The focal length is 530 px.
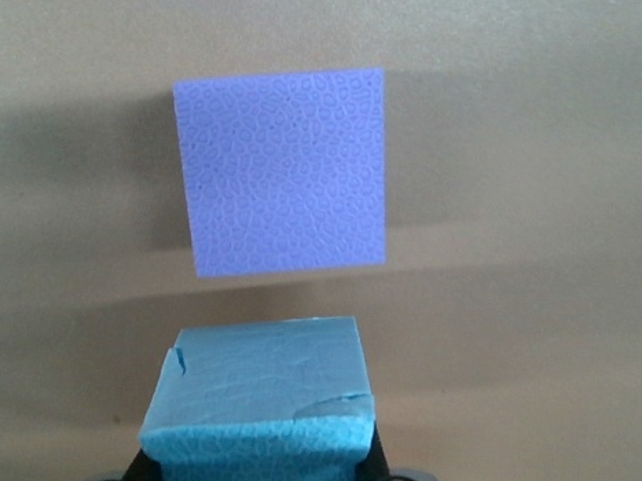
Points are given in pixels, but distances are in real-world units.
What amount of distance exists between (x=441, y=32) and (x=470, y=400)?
6.66 inches

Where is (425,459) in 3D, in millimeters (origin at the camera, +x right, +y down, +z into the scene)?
(53, 112, 270)

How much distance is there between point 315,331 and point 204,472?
6.2 centimetres

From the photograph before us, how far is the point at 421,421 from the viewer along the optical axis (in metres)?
0.262

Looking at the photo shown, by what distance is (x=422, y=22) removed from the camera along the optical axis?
0.204 metres

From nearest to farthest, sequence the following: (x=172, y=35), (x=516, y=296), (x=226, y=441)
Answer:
(x=226, y=441), (x=172, y=35), (x=516, y=296)

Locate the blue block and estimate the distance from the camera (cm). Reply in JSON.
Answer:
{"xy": [259, 447], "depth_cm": 12.9}

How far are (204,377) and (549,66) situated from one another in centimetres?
17.6

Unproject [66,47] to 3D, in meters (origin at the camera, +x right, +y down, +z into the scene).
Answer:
(-0.095, -0.072, 0.196)

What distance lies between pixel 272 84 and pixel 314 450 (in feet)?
0.321

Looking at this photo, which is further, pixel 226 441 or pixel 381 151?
pixel 381 151

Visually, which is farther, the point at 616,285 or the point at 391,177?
the point at 616,285

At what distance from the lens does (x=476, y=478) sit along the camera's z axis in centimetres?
27.6

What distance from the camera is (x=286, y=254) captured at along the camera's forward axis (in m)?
0.165

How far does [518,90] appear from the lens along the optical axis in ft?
0.707

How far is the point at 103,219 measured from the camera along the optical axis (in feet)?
0.713

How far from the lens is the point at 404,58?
0.682 ft

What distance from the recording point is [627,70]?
0.710 feet
